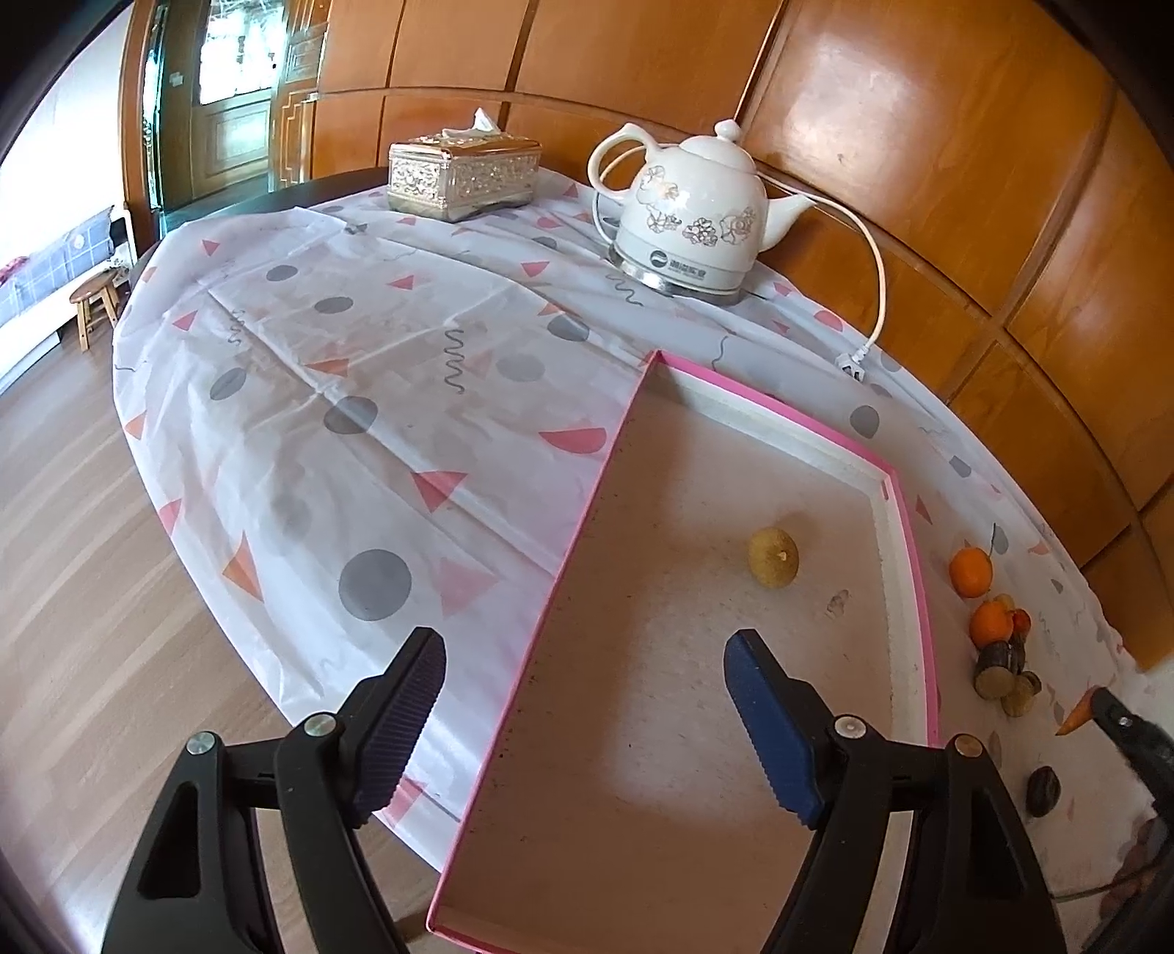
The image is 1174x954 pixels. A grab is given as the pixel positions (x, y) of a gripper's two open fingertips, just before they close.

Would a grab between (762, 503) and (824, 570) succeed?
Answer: No

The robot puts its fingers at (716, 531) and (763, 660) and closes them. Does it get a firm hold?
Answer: No

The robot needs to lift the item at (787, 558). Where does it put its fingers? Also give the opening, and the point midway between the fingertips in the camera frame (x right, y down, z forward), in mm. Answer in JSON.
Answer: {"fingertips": [[729, 531], [798, 605]], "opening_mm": 50, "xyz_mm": [87, 27, 206]}

